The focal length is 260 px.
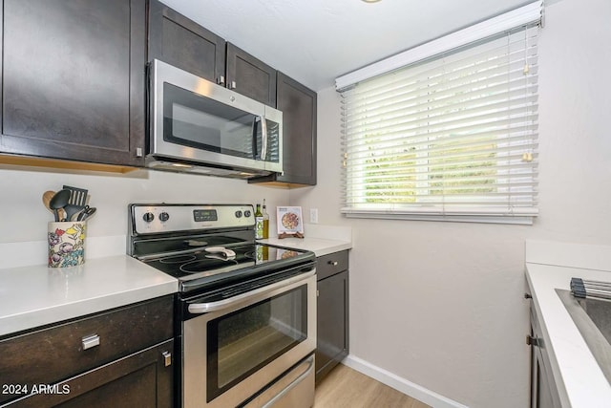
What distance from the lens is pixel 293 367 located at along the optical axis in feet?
4.67

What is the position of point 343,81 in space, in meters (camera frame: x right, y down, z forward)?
(0.28, -0.90, 1.94)

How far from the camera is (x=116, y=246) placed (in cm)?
138

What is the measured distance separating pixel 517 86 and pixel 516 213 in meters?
0.65

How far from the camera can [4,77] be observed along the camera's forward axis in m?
0.88

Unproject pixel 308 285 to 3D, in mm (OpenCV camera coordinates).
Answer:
(19, 472, 1530)

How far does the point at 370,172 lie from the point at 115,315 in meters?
1.61

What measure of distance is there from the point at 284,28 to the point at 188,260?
4.41 ft

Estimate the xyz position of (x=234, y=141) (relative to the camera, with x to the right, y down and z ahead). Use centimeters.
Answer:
(-40, -35, 146)

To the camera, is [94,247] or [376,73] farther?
[376,73]

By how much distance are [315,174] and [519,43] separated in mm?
1440

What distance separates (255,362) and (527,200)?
155 cm

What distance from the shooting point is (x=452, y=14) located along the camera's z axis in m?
1.35

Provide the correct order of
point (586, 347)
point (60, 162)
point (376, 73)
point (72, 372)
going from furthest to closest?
point (376, 73)
point (60, 162)
point (72, 372)
point (586, 347)

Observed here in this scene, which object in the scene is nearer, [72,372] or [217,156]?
[72,372]

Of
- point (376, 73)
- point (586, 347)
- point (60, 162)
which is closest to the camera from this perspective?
point (586, 347)

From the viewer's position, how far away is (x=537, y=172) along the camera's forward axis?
4.26ft

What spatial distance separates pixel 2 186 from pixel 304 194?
174 centimetres

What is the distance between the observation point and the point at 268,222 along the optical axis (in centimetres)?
217

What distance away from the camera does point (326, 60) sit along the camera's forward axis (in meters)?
1.75

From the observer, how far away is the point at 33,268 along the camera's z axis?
3.65 feet

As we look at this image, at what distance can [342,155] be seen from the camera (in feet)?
6.77

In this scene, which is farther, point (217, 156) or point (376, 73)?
point (376, 73)
